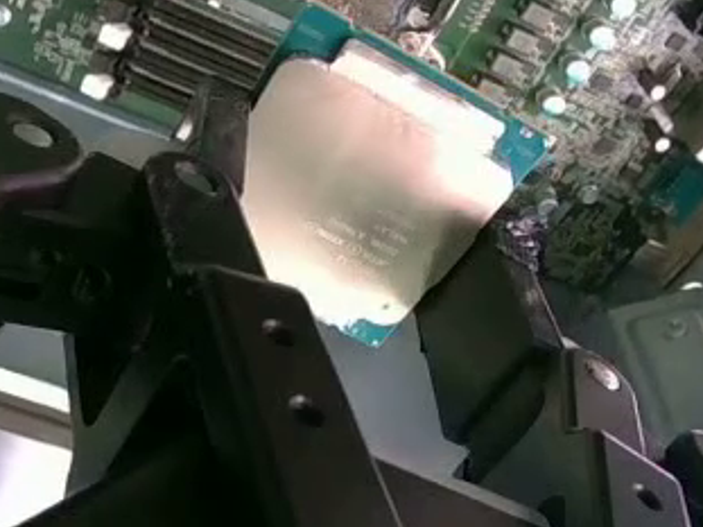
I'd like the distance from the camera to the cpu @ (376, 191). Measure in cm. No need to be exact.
14 cm
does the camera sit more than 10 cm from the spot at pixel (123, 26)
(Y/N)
Y
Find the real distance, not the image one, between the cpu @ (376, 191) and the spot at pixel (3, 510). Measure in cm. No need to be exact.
35 cm
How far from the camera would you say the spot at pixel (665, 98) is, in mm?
331 mm
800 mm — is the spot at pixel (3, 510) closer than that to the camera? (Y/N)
Y
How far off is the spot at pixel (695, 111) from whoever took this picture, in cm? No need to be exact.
33 cm
